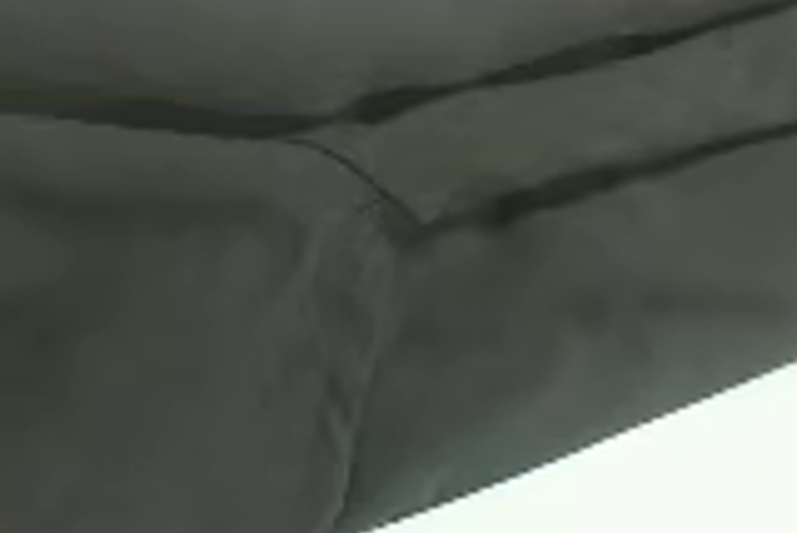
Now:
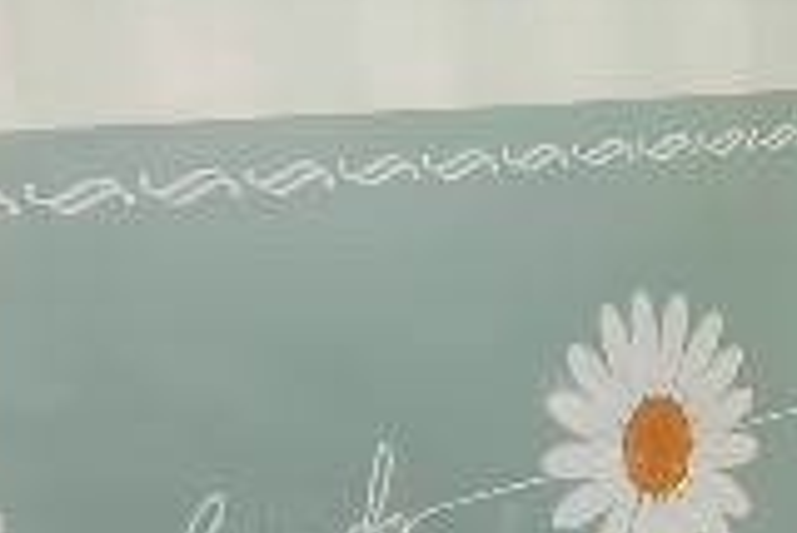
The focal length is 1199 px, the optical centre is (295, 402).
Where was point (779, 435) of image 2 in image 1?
out of view
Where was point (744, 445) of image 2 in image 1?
out of view
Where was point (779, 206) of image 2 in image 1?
out of view
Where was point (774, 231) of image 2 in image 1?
out of view
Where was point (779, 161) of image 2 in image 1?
out of view
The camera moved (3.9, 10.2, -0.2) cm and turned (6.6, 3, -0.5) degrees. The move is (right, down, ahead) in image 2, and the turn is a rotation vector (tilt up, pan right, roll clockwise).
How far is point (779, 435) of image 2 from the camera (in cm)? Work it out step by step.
Match in image 1: out of view, so can't triangulate
Depth by eye ≈ 49.5 cm
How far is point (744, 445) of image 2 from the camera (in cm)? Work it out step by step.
Match in image 1: out of view, so can't triangulate
Depth by eye ≈ 48.3 cm
